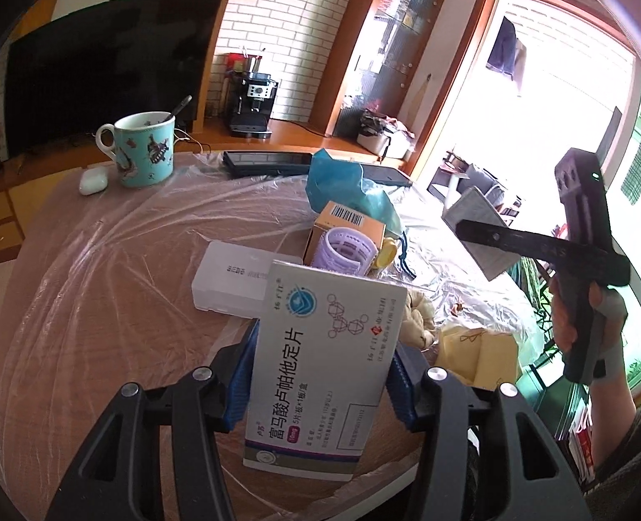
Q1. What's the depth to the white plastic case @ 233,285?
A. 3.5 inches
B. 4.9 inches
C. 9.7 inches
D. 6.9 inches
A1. D

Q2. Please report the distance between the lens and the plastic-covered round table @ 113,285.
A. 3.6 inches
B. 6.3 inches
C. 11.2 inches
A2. B

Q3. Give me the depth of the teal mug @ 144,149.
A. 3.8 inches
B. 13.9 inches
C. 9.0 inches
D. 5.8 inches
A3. C

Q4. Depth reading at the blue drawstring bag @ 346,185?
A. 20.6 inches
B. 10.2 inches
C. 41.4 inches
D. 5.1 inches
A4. B

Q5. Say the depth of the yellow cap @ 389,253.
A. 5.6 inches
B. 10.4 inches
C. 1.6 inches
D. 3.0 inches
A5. B

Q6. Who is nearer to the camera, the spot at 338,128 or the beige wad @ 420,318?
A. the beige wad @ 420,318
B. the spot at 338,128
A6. A

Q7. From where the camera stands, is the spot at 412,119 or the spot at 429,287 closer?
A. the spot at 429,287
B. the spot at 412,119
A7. A

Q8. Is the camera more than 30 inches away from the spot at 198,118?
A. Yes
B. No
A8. A

